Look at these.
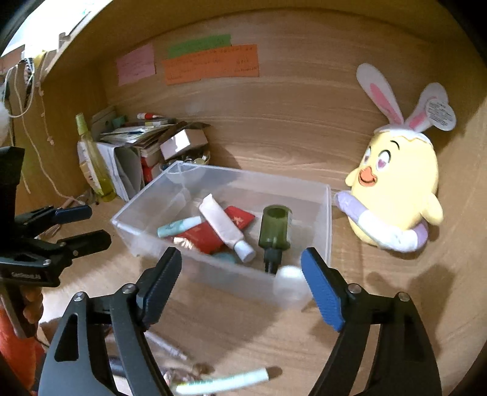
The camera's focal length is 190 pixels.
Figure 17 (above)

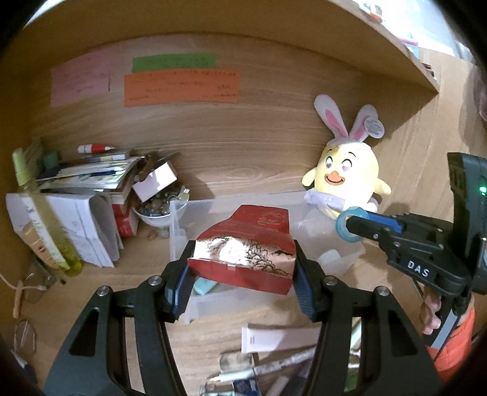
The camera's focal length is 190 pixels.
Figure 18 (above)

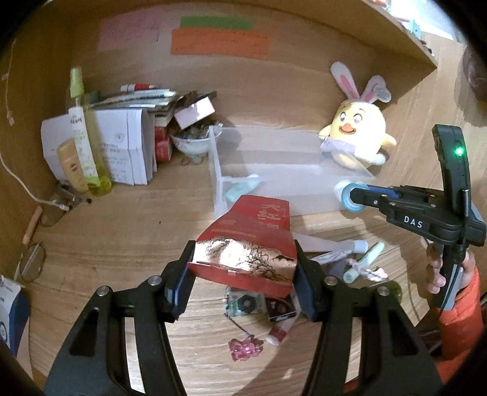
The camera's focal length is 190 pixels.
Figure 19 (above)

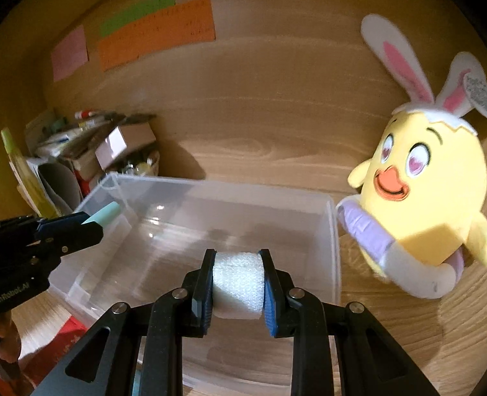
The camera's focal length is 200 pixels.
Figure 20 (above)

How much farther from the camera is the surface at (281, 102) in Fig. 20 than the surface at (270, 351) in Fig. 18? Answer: 5.4 cm
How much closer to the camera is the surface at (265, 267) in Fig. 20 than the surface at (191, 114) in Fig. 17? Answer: 27.3 cm
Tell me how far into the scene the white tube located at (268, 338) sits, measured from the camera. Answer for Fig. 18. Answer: about 17.3 cm
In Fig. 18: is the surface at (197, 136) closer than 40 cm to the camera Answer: yep
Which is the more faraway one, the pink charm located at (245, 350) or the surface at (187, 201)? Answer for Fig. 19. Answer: the surface at (187, 201)
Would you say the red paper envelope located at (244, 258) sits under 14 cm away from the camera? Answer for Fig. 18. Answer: yep
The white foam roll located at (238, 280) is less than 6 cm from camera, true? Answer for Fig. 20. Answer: nope
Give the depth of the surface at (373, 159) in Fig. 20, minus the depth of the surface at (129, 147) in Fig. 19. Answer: -6.0 cm
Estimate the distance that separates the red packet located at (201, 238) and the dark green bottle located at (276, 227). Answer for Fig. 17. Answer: about 10.0 cm
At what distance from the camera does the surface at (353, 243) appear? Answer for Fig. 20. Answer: about 21.3 cm
